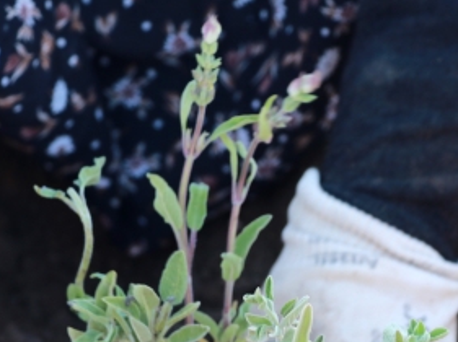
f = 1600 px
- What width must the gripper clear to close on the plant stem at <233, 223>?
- 0.4 cm
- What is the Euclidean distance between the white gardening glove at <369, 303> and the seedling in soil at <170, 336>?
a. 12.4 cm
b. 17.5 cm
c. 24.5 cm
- a.
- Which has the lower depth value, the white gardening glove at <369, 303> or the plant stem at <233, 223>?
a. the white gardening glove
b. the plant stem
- b.
